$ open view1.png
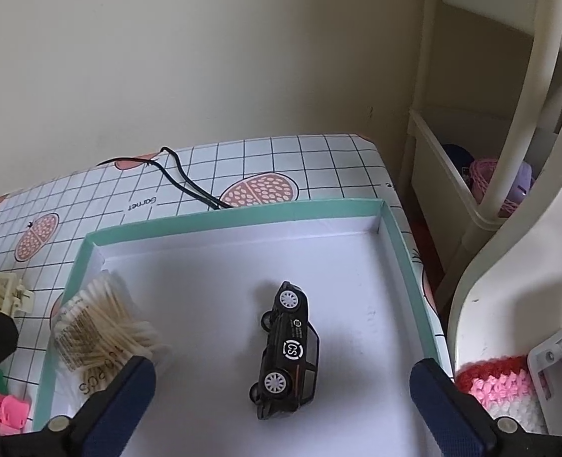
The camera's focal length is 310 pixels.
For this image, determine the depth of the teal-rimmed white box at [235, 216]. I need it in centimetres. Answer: The camera is 20.8 cm from the teal-rimmed white box at [235, 216].
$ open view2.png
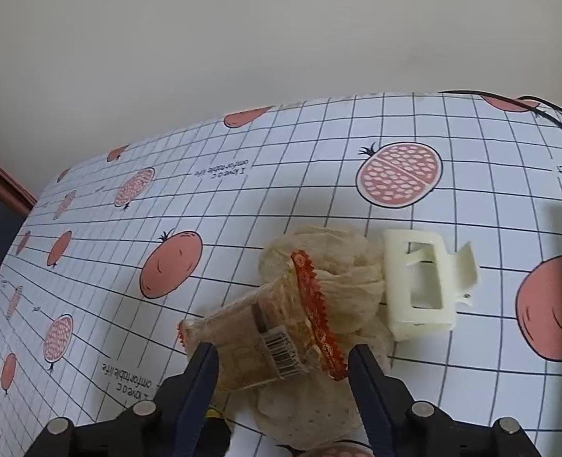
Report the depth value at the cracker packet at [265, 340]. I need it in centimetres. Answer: Its depth is about 11.7 cm.
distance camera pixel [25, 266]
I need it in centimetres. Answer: About 40.6 cm.
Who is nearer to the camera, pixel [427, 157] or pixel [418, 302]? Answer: It's pixel [418, 302].
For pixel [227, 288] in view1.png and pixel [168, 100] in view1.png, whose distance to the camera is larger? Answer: That's pixel [168, 100] in view1.png.
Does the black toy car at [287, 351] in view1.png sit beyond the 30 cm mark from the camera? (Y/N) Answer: N
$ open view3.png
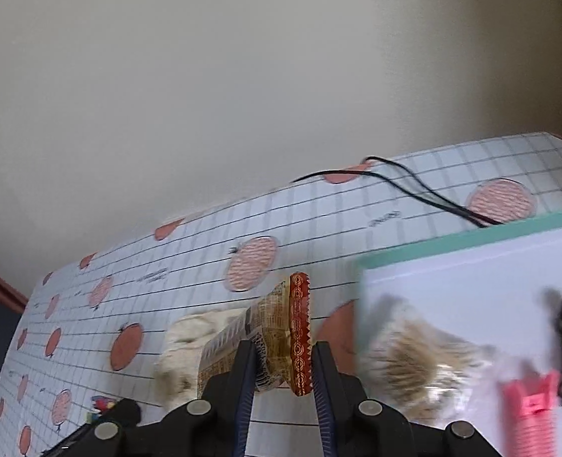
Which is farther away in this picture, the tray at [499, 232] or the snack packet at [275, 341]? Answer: The tray.
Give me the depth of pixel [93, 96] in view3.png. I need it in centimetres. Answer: Somewhere near 36.8 cm.
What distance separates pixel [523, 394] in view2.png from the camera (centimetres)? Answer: Somewhere near 9.6 cm.
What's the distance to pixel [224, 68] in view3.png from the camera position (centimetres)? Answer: It's 33.3 cm away.
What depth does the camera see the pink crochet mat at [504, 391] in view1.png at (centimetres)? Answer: Close to 13.9 cm.
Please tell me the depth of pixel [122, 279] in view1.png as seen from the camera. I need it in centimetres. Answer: It's 20.7 cm away.
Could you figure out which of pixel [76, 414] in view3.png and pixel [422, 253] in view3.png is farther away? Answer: Pixel [76, 414] in view3.png sits farther back.
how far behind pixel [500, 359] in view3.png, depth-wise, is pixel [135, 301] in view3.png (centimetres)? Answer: I'd say 22.9 cm.
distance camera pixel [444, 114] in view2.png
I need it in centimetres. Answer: Pixel [444, 114] in view2.png sits about 22.2 cm away.
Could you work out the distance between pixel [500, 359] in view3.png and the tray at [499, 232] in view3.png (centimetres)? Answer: 8.7 cm or so.
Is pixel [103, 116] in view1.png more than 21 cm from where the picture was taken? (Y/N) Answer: Y
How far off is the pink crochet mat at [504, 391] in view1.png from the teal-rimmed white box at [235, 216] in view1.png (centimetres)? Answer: About 21.9 cm.
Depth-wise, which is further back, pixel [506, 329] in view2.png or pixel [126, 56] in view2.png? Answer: Pixel [126, 56] in view2.png lies farther out.
